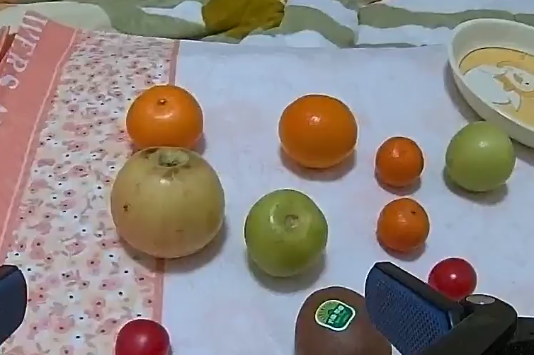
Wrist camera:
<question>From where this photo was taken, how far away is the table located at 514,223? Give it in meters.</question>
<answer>0.348</answer>
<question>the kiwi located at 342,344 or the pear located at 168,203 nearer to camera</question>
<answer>kiwi</answer>
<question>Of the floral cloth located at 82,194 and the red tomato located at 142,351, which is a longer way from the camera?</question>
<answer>floral cloth</answer>
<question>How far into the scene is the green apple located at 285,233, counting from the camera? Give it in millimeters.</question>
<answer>303</answer>
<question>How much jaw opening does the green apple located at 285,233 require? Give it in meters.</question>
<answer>0.052</answer>
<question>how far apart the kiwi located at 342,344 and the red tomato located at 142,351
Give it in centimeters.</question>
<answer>10.7</answer>
